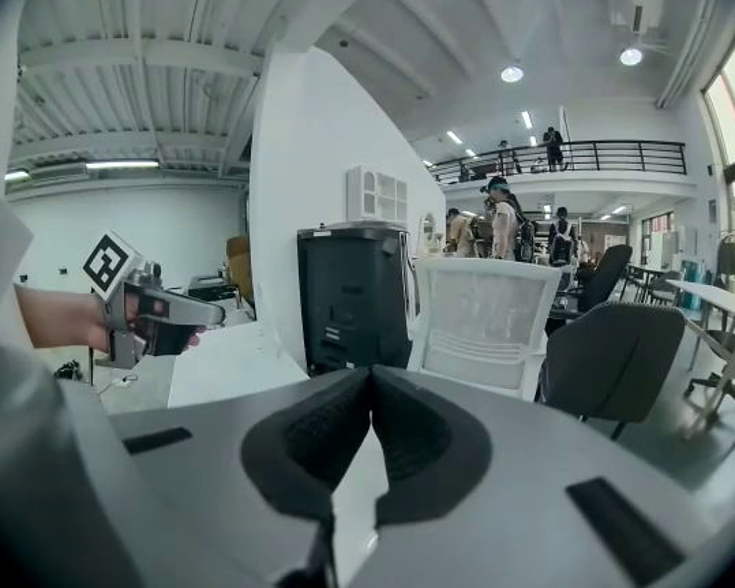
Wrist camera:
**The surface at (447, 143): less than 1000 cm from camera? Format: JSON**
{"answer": true}

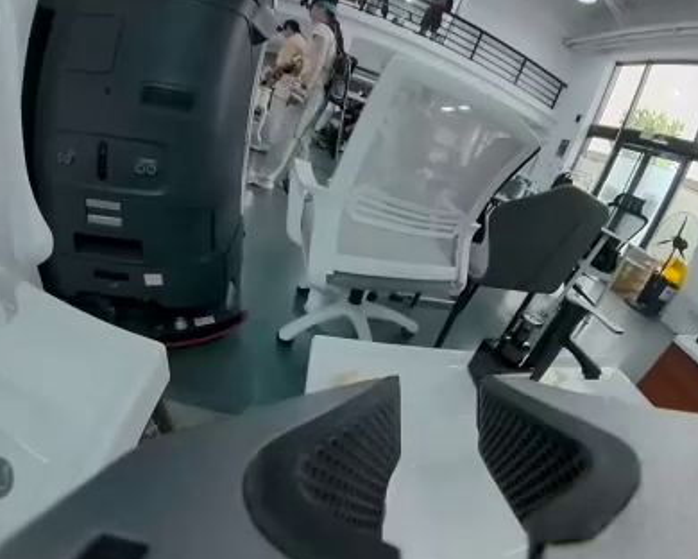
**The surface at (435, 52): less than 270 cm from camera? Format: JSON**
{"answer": false}

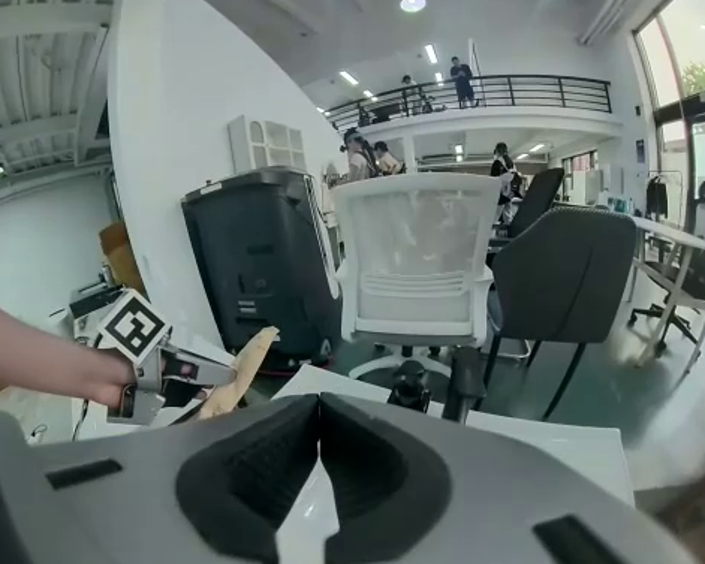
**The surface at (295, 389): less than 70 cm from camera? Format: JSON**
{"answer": true}

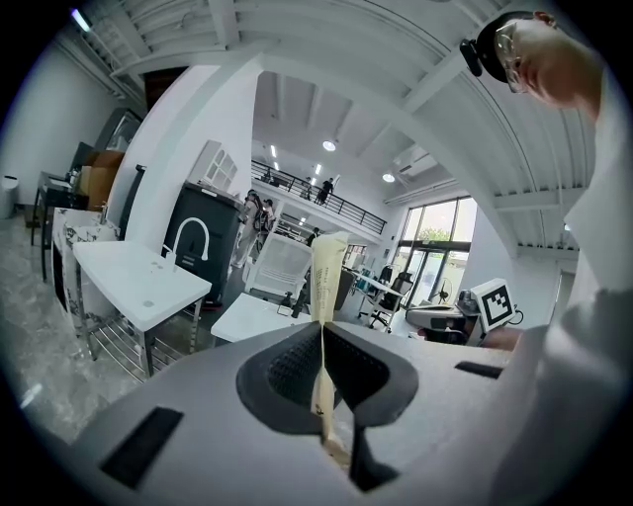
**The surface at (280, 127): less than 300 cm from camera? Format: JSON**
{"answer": false}

